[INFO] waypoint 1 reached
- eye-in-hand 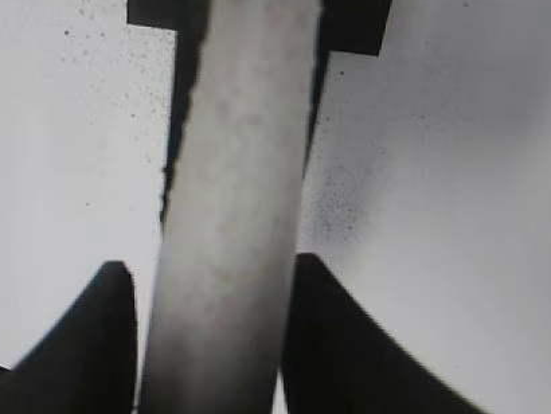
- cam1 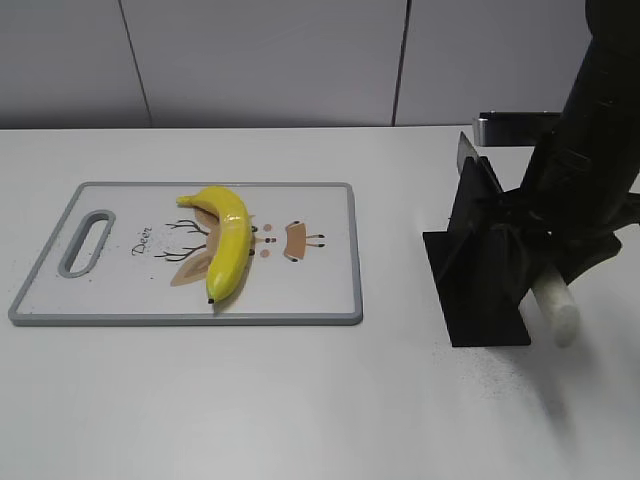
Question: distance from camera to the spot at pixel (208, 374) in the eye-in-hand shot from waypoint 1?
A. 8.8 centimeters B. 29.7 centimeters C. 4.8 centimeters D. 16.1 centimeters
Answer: A

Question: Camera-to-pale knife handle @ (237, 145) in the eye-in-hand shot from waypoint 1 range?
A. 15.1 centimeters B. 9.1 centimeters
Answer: B

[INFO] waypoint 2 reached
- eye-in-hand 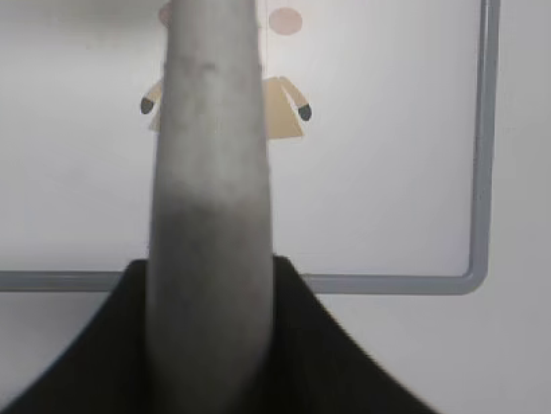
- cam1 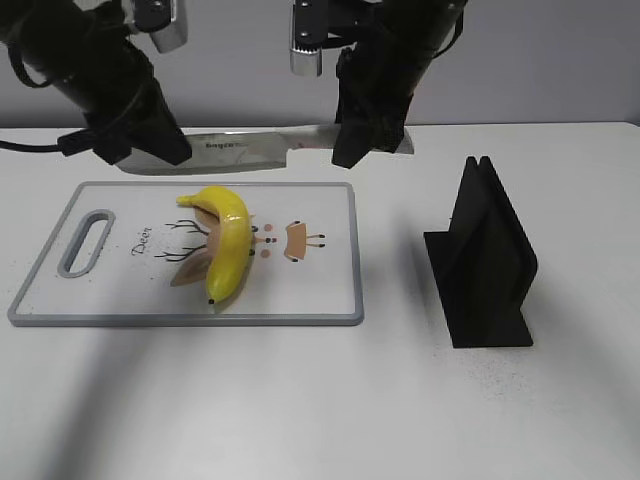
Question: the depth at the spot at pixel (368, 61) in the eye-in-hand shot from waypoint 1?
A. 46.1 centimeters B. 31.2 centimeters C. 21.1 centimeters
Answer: C

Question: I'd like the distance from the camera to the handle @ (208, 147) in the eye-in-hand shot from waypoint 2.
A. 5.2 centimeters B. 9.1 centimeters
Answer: B

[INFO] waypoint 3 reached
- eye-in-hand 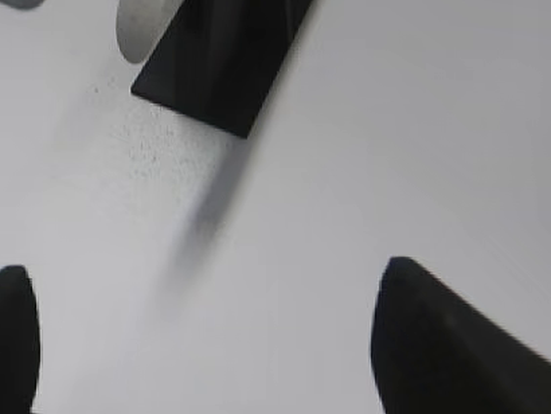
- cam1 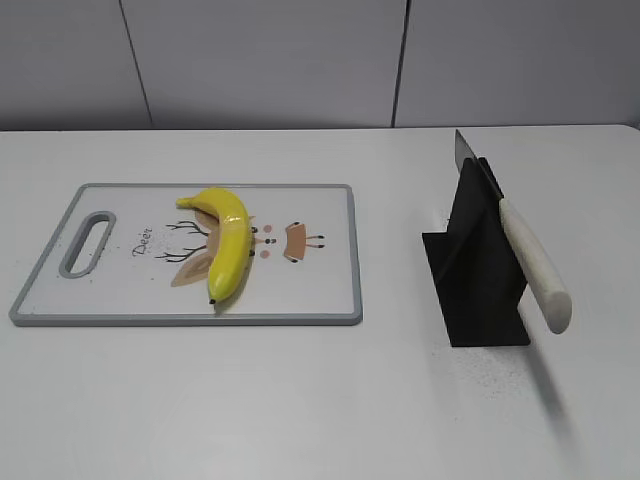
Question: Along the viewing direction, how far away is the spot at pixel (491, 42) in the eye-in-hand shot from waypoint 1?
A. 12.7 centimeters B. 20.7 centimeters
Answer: B

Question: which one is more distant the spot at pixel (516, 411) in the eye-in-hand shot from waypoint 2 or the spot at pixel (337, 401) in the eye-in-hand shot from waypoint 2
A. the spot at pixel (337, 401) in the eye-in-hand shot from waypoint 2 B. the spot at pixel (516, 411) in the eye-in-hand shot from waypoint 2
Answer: B

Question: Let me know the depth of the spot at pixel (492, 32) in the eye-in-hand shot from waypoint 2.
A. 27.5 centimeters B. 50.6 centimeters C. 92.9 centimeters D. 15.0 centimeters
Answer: A

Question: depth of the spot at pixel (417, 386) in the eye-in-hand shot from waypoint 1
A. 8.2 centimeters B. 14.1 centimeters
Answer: A

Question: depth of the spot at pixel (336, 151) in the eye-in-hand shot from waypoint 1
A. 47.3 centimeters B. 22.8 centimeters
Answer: B

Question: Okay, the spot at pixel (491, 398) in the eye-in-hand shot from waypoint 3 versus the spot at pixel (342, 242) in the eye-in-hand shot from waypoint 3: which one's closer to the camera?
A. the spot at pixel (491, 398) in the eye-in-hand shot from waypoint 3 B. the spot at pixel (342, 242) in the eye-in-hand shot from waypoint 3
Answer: A

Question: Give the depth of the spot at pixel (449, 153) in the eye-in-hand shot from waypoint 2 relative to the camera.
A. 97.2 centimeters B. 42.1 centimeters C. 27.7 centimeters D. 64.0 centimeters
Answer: C

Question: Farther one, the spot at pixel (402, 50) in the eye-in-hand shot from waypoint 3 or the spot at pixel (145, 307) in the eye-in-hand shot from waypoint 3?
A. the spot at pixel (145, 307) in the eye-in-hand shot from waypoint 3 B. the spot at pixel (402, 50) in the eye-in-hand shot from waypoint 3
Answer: B

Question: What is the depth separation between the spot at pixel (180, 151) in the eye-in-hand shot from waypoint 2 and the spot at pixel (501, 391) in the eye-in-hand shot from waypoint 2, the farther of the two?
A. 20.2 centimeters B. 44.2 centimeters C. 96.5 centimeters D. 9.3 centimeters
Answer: A

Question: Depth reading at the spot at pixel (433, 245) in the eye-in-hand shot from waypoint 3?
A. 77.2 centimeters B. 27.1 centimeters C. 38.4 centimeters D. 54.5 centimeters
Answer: C

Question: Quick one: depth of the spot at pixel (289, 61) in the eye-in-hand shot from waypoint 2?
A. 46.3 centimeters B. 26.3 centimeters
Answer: B

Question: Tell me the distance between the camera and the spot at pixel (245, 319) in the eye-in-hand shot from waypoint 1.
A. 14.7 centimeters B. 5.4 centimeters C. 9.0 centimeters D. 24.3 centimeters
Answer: C

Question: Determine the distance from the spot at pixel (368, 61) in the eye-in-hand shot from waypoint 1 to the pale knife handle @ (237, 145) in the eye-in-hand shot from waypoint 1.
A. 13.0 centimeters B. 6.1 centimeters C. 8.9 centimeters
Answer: A

